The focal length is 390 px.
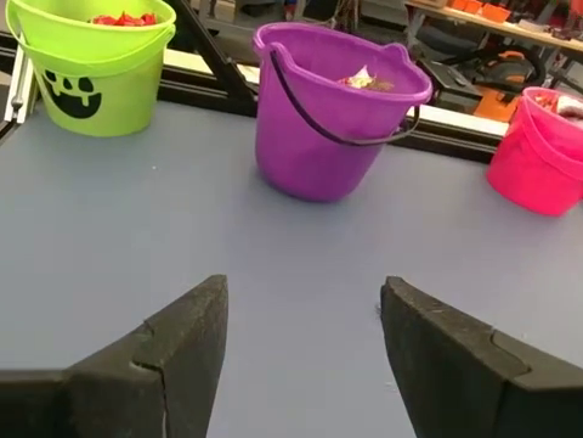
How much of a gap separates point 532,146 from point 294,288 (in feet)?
1.19

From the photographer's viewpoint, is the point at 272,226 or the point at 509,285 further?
the point at 509,285

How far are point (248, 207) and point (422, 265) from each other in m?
0.17

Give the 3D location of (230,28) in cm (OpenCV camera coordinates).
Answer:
(-42.2, -129.8, 266.3)

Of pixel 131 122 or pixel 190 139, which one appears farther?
pixel 190 139

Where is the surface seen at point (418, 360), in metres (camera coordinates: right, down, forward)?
(0.027, 0.030, 0.084)

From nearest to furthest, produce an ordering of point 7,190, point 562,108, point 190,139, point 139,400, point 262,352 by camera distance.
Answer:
point 139,400, point 262,352, point 7,190, point 190,139, point 562,108

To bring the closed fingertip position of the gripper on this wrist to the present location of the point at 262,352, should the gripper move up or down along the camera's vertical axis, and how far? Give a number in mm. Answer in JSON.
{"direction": "down", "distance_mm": 70}

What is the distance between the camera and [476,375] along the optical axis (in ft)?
0.22

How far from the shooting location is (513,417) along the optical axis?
59 mm

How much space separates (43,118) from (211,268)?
257 mm

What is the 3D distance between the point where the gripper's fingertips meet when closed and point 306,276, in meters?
0.22

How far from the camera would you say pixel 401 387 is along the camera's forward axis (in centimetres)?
9.3

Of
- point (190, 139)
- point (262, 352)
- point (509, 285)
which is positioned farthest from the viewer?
point (190, 139)

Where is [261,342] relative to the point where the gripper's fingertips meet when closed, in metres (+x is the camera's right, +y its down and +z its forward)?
(-0.025, 0.065, 0.158)

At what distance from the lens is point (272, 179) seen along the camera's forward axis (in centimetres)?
39.2

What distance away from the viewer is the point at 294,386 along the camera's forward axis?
250 millimetres

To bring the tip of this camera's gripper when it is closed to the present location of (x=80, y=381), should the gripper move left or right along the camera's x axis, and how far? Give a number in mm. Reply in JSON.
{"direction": "left", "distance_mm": 23}

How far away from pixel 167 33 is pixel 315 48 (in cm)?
15.1

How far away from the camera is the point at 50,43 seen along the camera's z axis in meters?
0.32

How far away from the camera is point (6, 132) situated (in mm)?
369

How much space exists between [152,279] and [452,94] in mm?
2132

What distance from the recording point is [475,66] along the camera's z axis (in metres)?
2.85

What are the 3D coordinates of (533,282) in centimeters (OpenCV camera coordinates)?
(24.1, 6.4, 40.3)

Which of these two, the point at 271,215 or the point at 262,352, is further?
the point at 271,215

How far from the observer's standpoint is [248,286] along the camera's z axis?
30.1cm

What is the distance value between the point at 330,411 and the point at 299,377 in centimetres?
2.8
